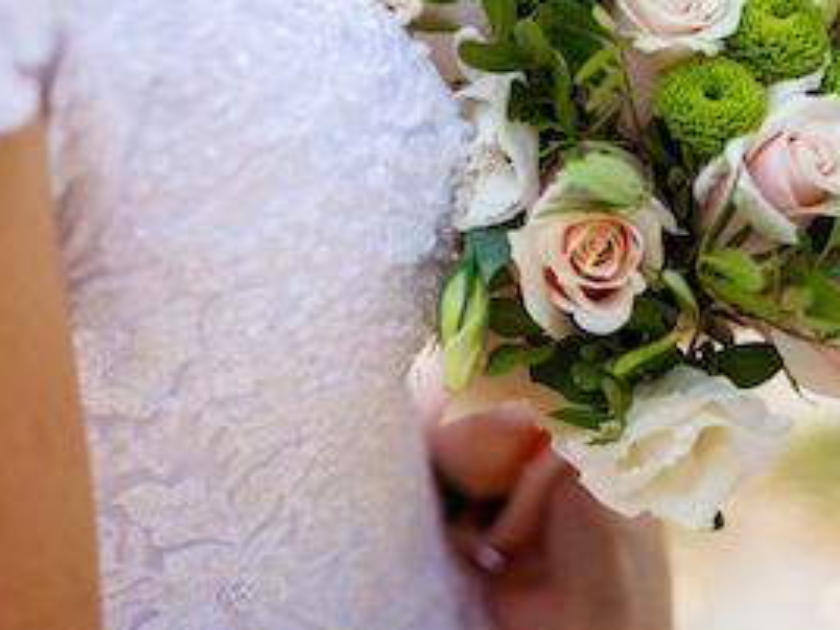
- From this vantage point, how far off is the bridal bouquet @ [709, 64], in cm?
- That's 77.9 centimetres.
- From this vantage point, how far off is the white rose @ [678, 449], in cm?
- That's 76.8 centimetres.
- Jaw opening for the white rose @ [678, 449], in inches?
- Best guess: 2.7 inches.
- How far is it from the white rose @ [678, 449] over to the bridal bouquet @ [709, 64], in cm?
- Approximately 12.2 centimetres.
